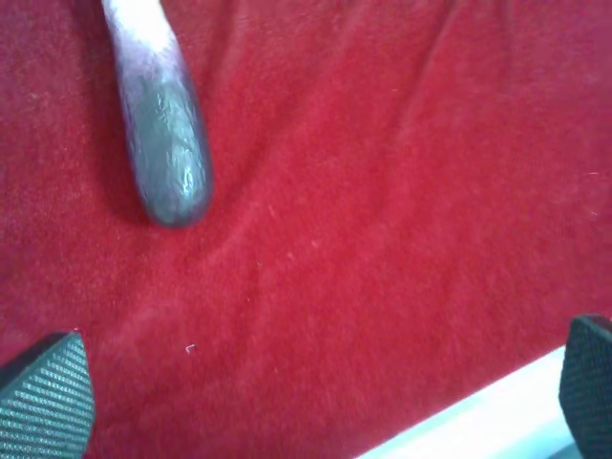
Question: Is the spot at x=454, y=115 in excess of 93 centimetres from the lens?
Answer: No.

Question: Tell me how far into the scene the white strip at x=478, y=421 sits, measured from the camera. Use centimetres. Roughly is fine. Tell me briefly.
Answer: Along the camera's viewing axis, the white strip at x=478, y=421 is 39 centimetres out.

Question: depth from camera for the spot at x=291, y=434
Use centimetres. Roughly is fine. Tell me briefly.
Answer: Seen from the camera, the spot at x=291, y=434 lies at a depth of 37 centimetres.

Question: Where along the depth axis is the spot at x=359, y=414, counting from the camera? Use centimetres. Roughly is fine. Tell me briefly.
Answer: The spot at x=359, y=414 is at a depth of 38 centimetres.

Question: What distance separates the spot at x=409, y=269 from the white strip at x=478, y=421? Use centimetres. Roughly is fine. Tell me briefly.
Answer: Going straight from the spot at x=409, y=269 to the white strip at x=478, y=421 covers 11 centimetres.

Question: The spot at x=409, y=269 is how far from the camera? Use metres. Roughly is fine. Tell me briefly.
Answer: The spot at x=409, y=269 is at a depth of 0.38 metres.

